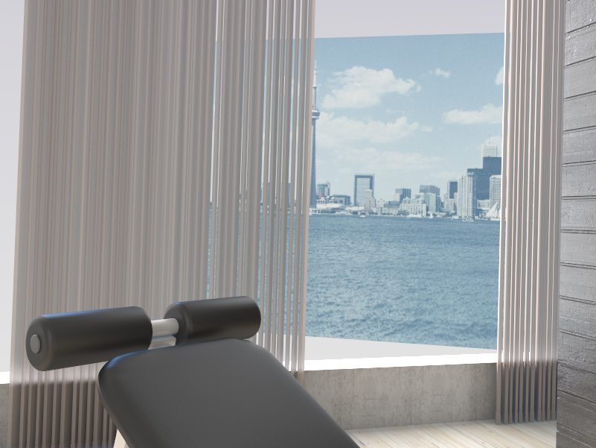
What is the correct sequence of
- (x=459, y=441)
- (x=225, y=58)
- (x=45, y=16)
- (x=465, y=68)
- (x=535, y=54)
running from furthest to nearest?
1. (x=465, y=68)
2. (x=535, y=54)
3. (x=459, y=441)
4. (x=225, y=58)
5. (x=45, y=16)

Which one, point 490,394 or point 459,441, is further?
point 490,394

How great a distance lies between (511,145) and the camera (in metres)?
3.00

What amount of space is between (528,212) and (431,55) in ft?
97.6

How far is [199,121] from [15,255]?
83 centimetres

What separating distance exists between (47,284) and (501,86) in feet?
101

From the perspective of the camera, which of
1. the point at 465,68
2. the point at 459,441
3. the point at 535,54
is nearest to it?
the point at 459,441

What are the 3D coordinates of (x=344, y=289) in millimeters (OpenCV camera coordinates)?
(2277, 3174, 32170)

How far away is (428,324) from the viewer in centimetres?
3133

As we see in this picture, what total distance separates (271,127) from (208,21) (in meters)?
0.48

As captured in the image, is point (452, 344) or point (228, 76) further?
point (452, 344)

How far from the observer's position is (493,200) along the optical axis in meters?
30.7

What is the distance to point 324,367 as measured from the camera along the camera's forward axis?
113 inches

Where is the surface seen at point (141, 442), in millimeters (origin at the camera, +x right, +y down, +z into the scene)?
(-206, 286, 877)

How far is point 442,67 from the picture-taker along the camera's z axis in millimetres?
31120

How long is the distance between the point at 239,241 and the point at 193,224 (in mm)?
194

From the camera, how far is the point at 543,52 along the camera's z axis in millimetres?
3084

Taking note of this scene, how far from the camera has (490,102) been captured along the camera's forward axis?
101ft

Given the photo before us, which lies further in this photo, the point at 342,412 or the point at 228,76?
the point at 342,412

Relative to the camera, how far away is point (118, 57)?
247 cm

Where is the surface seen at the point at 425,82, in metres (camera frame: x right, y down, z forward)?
(6.07, -6.75, 31.30)

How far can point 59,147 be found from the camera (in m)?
2.42

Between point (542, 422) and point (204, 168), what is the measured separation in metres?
1.93
